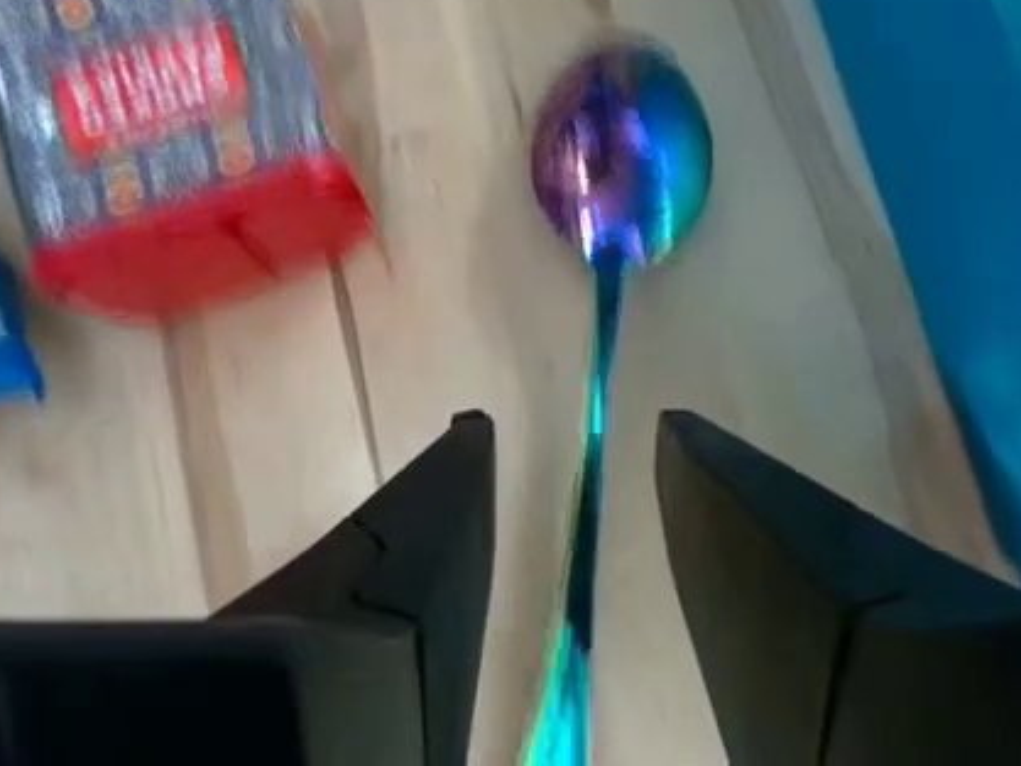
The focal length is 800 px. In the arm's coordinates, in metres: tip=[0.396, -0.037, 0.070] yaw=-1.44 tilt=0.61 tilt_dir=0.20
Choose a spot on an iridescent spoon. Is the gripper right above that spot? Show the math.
Iridescent spoon: at (613, 143)
Spot straight below the gripper: (580, 486)
Offset right in the picture ≈ 0.009 m
Offset up in the picture ≈ 0.075 m
Picture right, in the arm's axes = (cos(yaw), sin(yaw)) = (cos(-1.44), sin(-1.44)) = (0.130, -0.991)
Picture up, in the arm's axes = (-sin(yaw), cos(yaw)) = (0.991, 0.130)
Move = offset right × picture right + offset up × picture up = 0.009 × (0.130, -0.991) + 0.075 × (0.991, 0.130) = (0.075, 0.001) m
Goal = tip + move = (0.396, -0.037) + (0.075, 0.001) = (0.471, -0.036) m
Length of the move = √(0.075² + 0.001²) = 0.075 m
Lined up (within 0.02 m)? 0.075 ≥ 0.02, so no
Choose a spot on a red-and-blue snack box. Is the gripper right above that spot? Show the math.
Red-and-blue snack box: at (157, 94)
Spot straight below the gripper: (580, 486)
Offset right in the picture ≈ -0.084 m
Offset up in the picture ≈ 0.074 m
Picture right, in the arm's axes = (cos(yaw), sin(yaw)) = (cos(-1.44), sin(-1.44)) = (0.130, -0.991)
Picture up, in the arm's axes = (-sin(yaw), cos(yaw)) = (0.991, 0.130)
Move = offset right × picture right + offset up × picture up = -0.084 × (0.130, -0.991) + 0.074 × (0.991, 0.130) = (0.062, 0.093) m
Goal = tip + move = (0.396, -0.037) + (0.062, 0.093) = (0.458, 0.056) m
Length of the move = √(0.062² + 0.093²) = 0.112 m
Lined up (within 0.02 m)? 0.112 ≥ 0.02, so no
